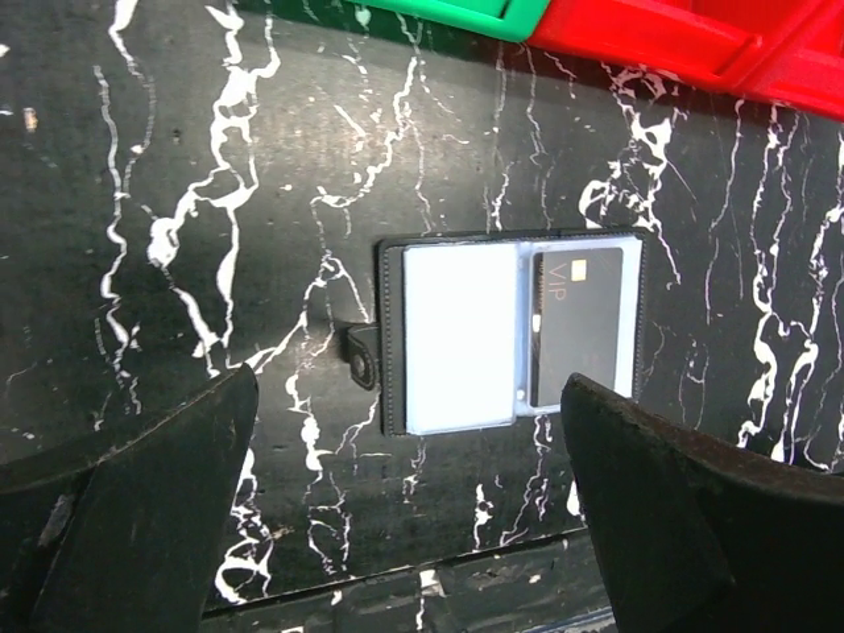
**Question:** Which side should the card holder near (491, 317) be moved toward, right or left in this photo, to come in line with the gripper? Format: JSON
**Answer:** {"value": "left"}

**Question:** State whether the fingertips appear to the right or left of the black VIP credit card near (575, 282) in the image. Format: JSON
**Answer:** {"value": "left"}

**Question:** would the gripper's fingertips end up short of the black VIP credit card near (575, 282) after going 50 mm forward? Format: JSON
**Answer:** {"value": true}

